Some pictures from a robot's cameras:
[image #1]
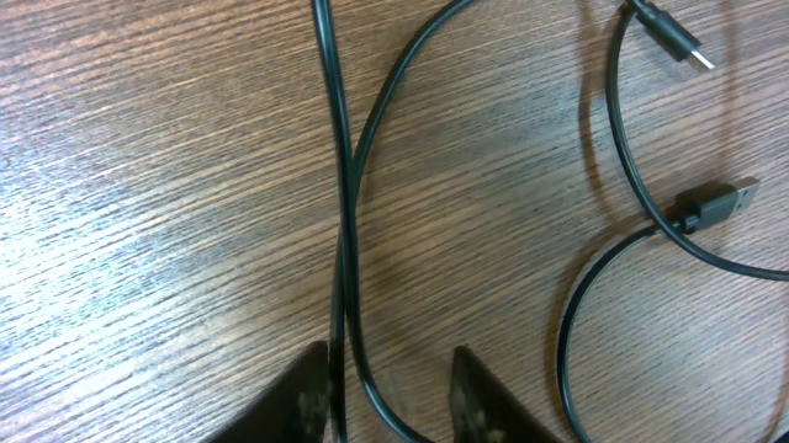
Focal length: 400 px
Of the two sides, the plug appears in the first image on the right.
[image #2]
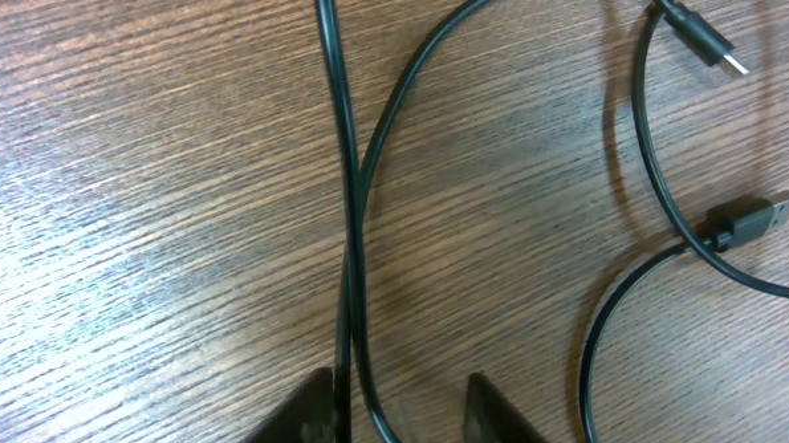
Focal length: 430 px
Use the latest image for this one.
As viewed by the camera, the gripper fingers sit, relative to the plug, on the left.
